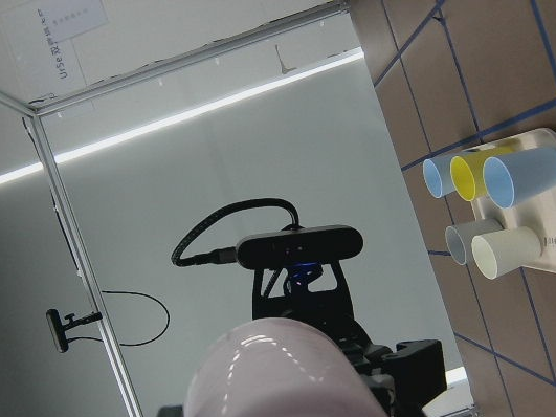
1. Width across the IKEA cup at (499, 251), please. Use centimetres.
6.6
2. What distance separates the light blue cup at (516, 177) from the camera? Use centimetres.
64.9
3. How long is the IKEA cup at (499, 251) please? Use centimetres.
10.7
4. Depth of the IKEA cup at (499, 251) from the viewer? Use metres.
0.792
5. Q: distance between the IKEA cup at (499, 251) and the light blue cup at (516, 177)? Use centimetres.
18.1
